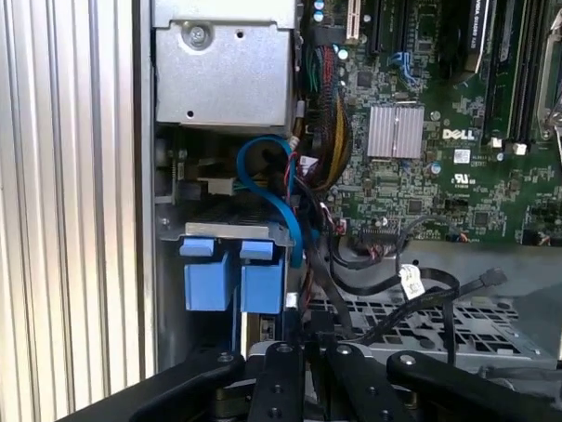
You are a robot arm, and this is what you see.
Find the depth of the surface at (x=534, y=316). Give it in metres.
0.275 metres
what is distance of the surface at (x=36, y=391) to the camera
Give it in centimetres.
38.4 centimetres
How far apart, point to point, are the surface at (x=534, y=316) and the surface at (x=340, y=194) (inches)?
6.8 inches
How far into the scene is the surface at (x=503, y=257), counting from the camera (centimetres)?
33.2 centimetres
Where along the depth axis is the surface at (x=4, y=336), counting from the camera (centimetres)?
37.7 centimetres
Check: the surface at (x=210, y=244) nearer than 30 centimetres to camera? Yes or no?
Yes
